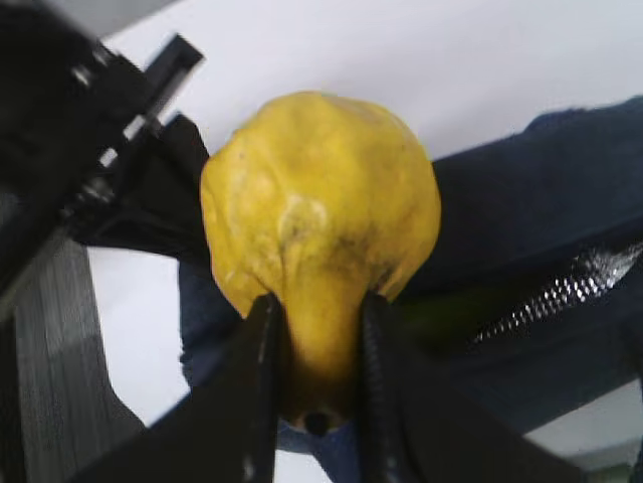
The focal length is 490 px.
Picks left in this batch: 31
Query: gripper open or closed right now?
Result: It's closed around the narrow end of the yellow object.
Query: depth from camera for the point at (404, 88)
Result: 486 mm
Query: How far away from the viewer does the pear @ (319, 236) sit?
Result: 105 mm
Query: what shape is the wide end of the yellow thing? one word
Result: Round
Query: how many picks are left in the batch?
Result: There are 31 picks left.
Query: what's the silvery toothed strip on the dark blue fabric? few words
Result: a metal zipper
